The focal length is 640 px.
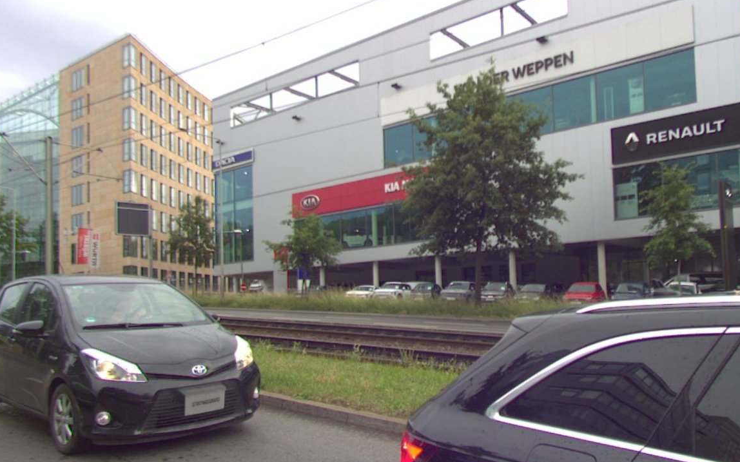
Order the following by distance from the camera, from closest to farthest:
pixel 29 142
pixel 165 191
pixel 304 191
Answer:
pixel 29 142
pixel 304 191
pixel 165 191

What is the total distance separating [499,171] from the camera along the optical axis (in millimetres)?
31983

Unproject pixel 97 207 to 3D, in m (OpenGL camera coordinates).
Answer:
(-31.28, 2.58, -77.63)

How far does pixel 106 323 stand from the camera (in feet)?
23.3

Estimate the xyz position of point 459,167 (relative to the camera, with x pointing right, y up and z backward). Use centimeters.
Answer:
(416, 282, -2949)

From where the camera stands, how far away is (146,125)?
7822 centimetres

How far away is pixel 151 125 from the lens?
261 feet

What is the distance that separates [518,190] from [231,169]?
38.6 metres

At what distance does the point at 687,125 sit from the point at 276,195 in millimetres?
34419

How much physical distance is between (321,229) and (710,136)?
73.8 feet

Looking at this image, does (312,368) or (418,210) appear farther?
(418,210)

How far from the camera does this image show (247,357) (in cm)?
615

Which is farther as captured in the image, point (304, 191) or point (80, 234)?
point (80, 234)

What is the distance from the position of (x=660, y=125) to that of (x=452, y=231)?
1389 centimetres

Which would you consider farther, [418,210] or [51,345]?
[418,210]

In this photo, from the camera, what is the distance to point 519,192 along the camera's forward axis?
28367mm

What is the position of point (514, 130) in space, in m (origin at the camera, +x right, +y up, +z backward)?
(6.41, 4.34, -28.33)

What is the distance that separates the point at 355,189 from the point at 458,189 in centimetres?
2251

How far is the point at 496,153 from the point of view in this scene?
32250mm

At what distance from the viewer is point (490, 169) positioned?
27.3 m

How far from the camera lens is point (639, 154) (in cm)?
3446

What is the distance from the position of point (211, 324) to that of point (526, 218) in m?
23.2

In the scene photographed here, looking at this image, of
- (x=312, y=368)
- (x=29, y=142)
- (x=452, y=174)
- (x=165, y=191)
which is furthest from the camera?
(x=165, y=191)
